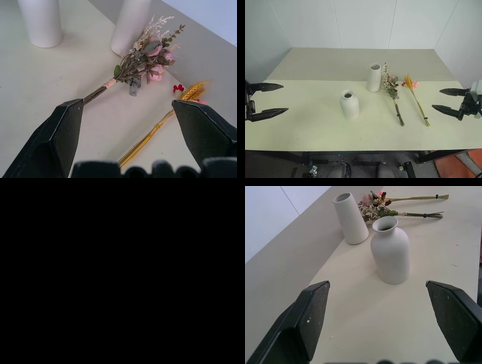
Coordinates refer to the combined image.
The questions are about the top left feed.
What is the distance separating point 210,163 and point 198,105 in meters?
0.038

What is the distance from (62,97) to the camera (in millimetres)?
274

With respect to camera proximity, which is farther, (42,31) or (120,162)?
(42,31)

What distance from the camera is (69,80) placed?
0.993 feet

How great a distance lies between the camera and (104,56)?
377mm

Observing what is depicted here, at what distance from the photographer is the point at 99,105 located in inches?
11.09

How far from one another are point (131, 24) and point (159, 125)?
8.66 inches

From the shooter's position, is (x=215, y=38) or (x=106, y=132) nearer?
(x=106, y=132)

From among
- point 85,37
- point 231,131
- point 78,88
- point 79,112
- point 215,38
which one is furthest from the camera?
point 215,38

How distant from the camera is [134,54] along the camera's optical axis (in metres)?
0.300

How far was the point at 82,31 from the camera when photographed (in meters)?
0.427

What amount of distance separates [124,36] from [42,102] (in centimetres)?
22.6

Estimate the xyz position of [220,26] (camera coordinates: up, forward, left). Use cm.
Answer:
(25.4, 59.6, -42.5)

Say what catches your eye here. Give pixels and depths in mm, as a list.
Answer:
- bouquets (141, 68): 304 mm

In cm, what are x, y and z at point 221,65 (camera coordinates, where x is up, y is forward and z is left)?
(7.7, 49.0, -35.5)

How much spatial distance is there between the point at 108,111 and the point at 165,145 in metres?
0.119

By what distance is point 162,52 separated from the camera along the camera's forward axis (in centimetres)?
31.2

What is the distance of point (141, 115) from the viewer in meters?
0.290
